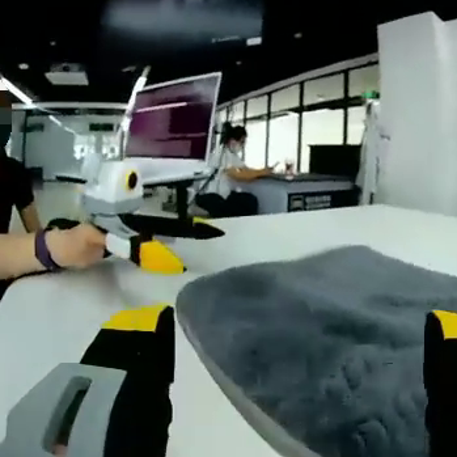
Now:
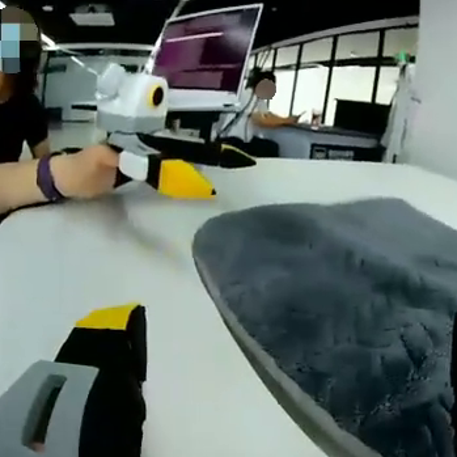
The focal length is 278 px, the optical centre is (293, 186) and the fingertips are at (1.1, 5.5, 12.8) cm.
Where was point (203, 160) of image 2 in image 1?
[178, 233]
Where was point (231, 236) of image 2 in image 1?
[205, 297]
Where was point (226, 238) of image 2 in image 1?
[202, 299]
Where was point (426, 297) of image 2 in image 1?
[372, 334]
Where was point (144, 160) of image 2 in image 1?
[126, 242]
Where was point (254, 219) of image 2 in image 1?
[225, 280]
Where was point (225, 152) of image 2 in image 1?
[197, 226]
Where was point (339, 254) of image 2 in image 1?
[296, 305]
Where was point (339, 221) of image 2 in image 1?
[299, 276]
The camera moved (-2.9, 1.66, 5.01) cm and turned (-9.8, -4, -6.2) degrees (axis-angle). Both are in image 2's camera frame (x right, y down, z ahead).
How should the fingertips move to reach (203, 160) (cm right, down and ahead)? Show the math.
In image 1: (178, 233)
Lens distortion: too large to triangulate
Estimated depth ~ 33.9 cm
Right of the camera ~ -11.4 cm
Down from the camera ~ -3.4 cm
Offset = (right, down, depth) - fingertips = (-11.4, -3.4, 33.9) - (1.1, 5.5, 12.8) = (-12.5, -8.9, 21.1) cm
Would closing now pinch that exact spot? no
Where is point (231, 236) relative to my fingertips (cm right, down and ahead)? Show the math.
In image 1: (205, 297)
Lens distortion: too large to triangulate
Estimated depth ~ 24.8 cm
Right of the camera ~ -5.7 cm
Down from the camera ~ 4.6 cm
Offset = (right, down, depth) - fingertips = (-5.7, 4.6, 24.8) - (1.1, 5.5, 12.8) = (-6.8, -0.9, 12.0) cm
Would closing now pinch that exact spot? no
